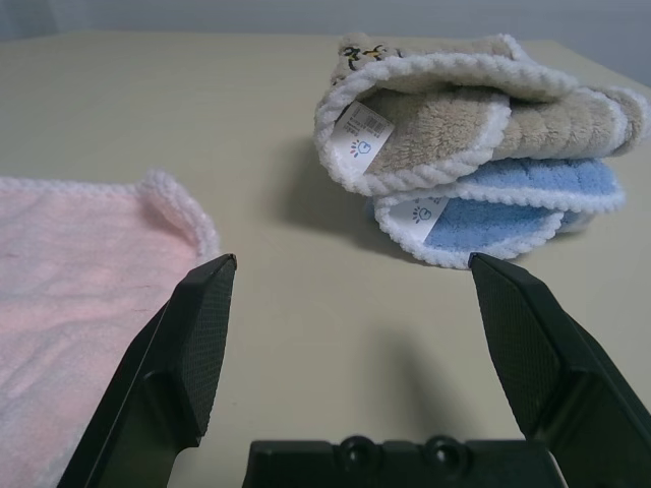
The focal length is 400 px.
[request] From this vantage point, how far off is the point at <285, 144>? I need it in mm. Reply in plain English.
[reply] From the viewpoint of this photo, the point at <285, 144> is 326 mm away.
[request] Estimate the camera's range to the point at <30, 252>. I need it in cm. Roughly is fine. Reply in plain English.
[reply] Looking through the camera, the point at <30, 252> is about 20 cm away.
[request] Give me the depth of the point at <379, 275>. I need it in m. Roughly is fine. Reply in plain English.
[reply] The range from the camera to the point at <379, 275> is 0.20 m.
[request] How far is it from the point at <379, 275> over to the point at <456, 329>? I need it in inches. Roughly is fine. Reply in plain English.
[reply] The point at <379, 275> and the point at <456, 329> sit about 2 in from each other.
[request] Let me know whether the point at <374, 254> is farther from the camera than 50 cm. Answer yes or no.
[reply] no
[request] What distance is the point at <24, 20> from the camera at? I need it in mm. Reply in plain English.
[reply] From where the picture was taken, the point at <24, 20> is about 725 mm away.
